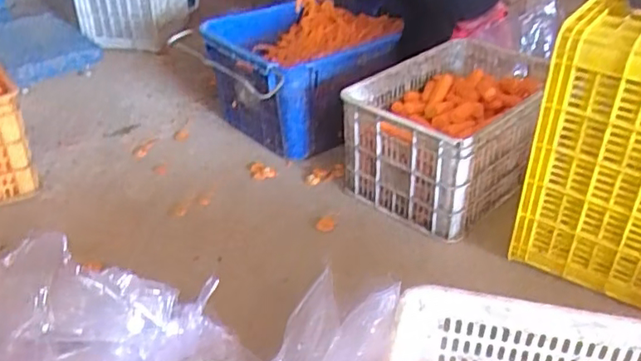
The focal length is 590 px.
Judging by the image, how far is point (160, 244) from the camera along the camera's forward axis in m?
1.302

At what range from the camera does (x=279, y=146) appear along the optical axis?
155.0 centimetres

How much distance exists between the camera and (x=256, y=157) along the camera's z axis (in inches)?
62.18

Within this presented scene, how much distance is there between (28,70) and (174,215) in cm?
85.6

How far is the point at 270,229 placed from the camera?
4.305ft

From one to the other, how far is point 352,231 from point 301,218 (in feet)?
0.425

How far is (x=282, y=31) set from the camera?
1.675m

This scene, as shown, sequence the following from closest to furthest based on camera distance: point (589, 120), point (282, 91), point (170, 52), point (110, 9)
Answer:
point (589, 120), point (282, 91), point (170, 52), point (110, 9)

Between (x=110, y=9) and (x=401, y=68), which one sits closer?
(x=401, y=68)

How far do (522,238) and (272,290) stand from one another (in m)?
0.514

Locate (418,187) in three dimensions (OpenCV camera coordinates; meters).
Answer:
(0.215, 0.015, 1.286)

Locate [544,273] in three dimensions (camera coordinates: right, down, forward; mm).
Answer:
(471, 195, 1208)

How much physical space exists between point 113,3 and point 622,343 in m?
2.100

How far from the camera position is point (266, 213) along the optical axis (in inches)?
54.06

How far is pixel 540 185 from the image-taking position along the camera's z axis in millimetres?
1108

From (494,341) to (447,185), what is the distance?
47.4 centimetres

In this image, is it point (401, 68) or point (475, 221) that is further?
point (401, 68)

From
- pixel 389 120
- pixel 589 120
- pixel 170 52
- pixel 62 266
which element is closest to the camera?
pixel 62 266

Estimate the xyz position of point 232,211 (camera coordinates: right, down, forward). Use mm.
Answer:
(-201, 73, 1396)

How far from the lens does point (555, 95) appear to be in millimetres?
976

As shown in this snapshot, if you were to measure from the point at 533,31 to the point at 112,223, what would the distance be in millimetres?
1144

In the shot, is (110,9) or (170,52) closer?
(170,52)

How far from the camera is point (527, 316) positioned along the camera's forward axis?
2.513 ft
